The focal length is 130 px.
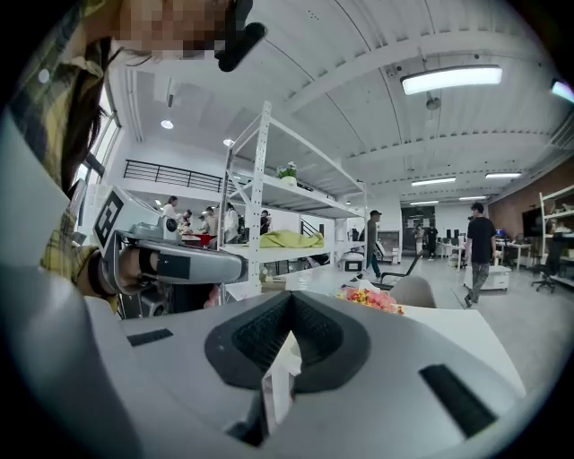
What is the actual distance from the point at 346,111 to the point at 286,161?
1366mm

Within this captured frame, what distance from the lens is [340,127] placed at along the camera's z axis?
1.896 m

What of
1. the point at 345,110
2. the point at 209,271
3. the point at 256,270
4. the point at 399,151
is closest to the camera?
the point at 209,271

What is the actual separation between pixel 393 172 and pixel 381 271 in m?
2.849

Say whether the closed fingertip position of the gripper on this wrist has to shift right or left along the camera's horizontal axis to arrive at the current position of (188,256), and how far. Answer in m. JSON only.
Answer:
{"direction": "left", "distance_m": 0.083}

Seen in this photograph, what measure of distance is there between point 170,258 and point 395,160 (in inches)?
150.55

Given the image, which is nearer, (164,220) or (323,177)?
(164,220)

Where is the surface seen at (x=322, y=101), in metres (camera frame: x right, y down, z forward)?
(0.439, -1.697, 1.427)

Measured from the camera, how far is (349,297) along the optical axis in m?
0.382

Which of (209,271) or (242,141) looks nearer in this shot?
(209,271)

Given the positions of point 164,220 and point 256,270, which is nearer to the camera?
point 164,220

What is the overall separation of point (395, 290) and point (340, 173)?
131.7 centimetres

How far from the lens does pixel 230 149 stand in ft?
3.530

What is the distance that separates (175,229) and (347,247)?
1.469 meters

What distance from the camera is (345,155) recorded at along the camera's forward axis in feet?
8.955

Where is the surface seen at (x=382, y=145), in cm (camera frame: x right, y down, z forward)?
(182.7, -159.1, 213.0)

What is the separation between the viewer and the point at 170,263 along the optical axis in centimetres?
9.4

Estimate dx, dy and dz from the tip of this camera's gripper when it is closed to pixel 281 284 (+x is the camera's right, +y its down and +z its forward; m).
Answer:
(-0.063, 0.401, 0.883)

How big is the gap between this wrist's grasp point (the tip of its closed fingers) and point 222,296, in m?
1.189

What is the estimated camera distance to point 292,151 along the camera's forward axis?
1097mm

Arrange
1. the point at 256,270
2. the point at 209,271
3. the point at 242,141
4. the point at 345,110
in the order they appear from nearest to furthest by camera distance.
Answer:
the point at 209,271 < the point at 256,270 < the point at 242,141 < the point at 345,110

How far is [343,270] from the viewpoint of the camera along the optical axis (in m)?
1.664

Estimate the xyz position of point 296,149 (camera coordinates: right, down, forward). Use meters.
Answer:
(0.053, -0.651, 1.053)

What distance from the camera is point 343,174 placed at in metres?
1.450

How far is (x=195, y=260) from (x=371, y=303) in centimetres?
40.8

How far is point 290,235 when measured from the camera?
105.4 cm

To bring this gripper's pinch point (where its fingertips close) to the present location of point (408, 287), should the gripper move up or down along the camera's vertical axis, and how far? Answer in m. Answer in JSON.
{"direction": "down", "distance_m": 0.457}
